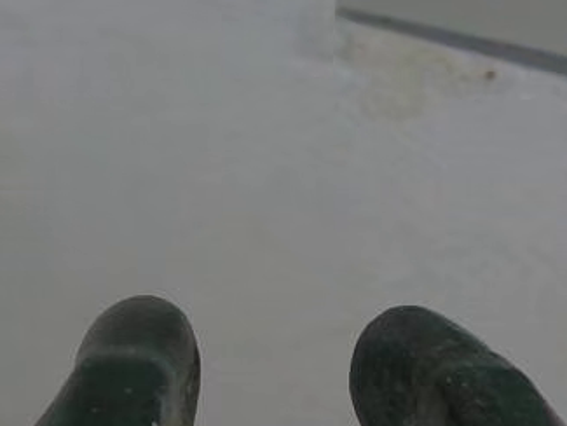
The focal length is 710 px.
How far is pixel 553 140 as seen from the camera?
0.426 metres

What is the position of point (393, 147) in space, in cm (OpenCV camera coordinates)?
(6.4, -3.8, 42.8)

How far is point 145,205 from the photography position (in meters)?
0.444

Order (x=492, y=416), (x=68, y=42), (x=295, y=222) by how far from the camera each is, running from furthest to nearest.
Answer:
(x=295, y=222), (x=68, y=42), (x=492, y=416)

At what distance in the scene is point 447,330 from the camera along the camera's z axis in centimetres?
9.0

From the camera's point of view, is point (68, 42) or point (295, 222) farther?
point (295, 222)

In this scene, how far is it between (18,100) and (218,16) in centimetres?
12.8

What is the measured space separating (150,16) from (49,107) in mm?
82

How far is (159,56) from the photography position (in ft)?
1.333

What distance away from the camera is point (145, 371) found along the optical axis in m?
0.072

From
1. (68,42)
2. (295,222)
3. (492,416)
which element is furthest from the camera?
(295,222)

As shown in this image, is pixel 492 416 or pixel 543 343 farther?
pixel 543 343

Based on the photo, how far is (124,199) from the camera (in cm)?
44.2

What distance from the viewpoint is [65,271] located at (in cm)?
46.3

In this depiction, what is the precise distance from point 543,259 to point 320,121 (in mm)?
167

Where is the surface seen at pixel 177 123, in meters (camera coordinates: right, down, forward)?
(-0.062, -0.052, 0.422)

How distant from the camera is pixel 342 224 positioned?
44.8 cm

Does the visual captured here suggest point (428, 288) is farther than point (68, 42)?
Yes

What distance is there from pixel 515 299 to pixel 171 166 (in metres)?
0.235

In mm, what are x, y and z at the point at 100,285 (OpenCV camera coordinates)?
(-121, 48, 468)

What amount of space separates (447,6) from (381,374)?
33.3 cm

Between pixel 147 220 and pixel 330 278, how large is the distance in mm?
122

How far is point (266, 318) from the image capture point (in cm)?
47.6
